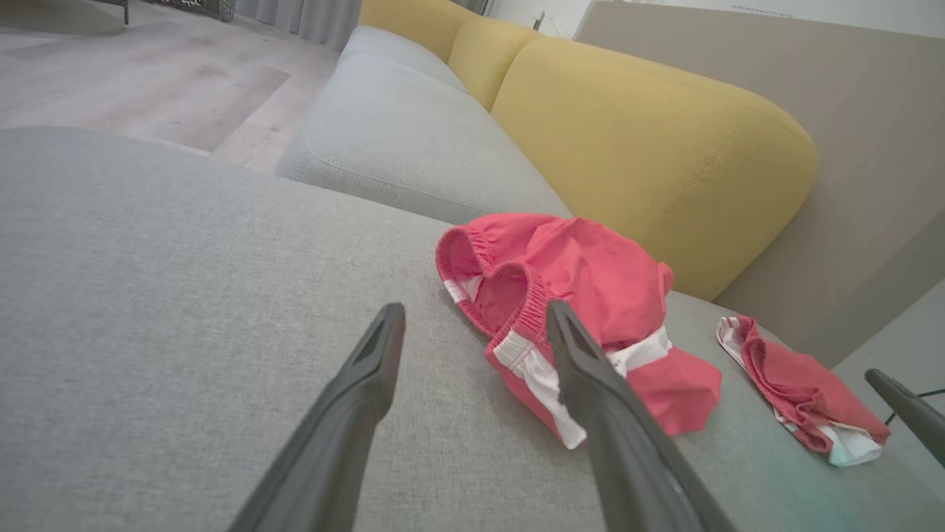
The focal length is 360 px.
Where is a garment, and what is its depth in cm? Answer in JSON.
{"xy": [605, 285], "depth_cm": 27.1}
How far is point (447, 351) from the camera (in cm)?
24.2
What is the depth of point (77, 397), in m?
0.143
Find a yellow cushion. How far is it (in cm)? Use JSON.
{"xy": [670, 156], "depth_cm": 62.7}
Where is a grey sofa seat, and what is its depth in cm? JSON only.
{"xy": [401, 145], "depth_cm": 60.9}
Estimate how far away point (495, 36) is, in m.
1.636
